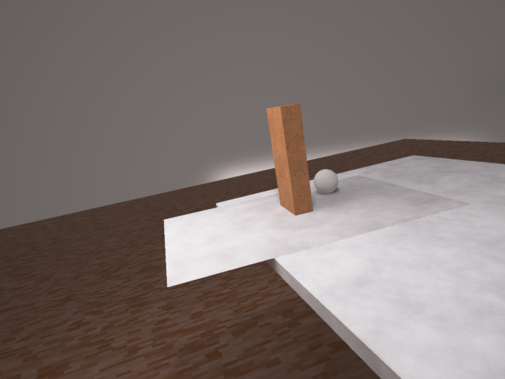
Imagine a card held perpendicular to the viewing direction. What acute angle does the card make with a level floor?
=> 77 deg
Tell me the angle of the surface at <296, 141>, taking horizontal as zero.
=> 90 deg
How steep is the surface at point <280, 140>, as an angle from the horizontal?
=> 90 deg
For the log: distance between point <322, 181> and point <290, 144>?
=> 19 cm
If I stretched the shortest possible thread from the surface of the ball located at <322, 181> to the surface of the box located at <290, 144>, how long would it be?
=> 7 cm
